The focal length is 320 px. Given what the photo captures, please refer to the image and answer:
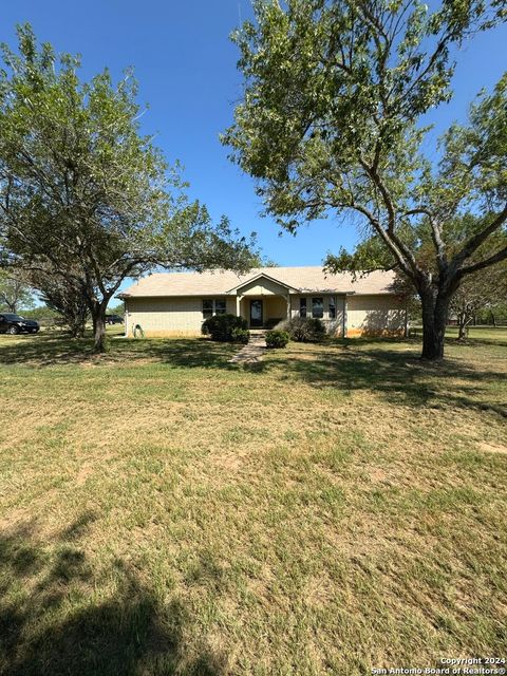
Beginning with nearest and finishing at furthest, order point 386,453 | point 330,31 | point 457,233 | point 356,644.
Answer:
point 356,644 → point 386,453 → point 330,31 → point 457,233

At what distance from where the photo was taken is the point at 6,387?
7.62 meters

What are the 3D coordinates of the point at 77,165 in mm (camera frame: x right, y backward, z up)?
(-4741, -8523, 4656)

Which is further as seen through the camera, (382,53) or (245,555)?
(382,53)

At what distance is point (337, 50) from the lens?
6.95 m

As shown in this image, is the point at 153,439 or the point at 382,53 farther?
the point at 382,53

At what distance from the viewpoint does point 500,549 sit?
8.35ft

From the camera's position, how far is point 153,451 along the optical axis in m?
4.26

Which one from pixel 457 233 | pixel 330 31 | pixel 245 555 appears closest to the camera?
pixel 245 555

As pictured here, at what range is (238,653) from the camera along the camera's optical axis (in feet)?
5.97

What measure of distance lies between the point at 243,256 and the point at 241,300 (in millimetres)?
10855

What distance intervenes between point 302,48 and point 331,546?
837cm

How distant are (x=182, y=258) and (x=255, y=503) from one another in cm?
958

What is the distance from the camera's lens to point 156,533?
275 centimetres

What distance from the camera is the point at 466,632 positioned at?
6.34ft

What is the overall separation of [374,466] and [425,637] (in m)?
2.02

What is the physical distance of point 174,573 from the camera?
2348 millimetres

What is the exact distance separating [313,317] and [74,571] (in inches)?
783

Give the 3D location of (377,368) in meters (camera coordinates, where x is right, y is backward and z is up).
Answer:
(3.92, -9.98, -0.95)

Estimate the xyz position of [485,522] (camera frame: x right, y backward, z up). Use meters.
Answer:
(2.10, -2.87, -1.67)

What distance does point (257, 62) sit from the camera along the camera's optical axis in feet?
22.9

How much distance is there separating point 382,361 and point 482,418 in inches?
230

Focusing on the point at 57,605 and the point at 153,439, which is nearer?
the point at 57,605
